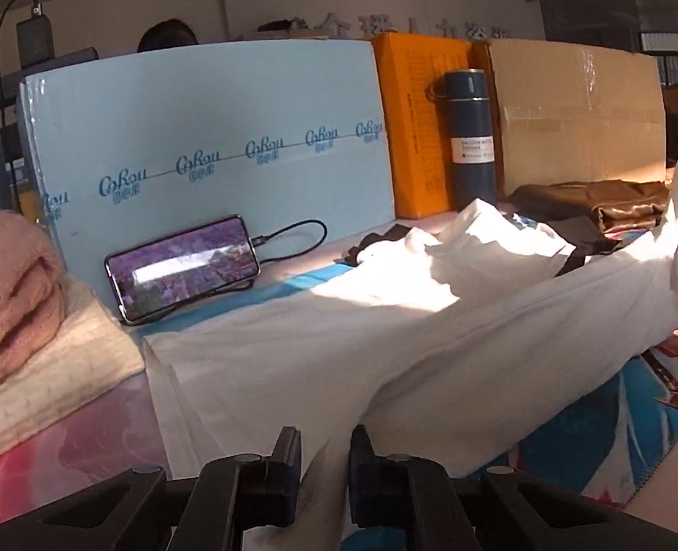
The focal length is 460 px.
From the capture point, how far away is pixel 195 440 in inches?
9.21

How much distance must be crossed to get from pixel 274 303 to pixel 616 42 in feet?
22.729

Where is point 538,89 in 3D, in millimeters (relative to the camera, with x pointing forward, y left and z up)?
(692, -336, 323)

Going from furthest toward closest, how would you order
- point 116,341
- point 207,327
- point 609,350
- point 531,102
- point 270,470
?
point 531,102 → point 207,327 → point 116,341 → point 609,350 → point 270,470

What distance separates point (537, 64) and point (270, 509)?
801mm

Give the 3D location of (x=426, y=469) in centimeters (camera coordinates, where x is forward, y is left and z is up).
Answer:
(9.0, -1.9, -4.1)

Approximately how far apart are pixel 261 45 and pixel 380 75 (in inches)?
7.89

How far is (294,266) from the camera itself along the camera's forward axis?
1.759 ft

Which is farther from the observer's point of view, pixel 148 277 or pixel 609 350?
pixel 148 277

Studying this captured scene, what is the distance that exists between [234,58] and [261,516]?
0.512m

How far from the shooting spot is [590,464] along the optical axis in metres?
0.178

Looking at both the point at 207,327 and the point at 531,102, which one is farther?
the point at 531,102

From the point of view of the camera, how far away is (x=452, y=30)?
4935mm

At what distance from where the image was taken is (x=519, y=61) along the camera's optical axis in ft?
2.214

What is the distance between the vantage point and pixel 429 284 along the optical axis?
1.308 feet

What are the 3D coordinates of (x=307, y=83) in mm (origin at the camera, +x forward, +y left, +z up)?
(559, 38, 247)

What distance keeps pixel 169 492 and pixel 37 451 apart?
0.735 ft

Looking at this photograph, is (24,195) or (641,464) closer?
(641,464)

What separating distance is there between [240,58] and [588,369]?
478 millimetres

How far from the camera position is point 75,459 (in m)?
0.227

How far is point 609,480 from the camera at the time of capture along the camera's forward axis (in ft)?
0.542

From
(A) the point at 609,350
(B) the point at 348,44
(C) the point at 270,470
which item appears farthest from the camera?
(B) the point at 348,44

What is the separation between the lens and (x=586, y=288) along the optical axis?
0.207 metres
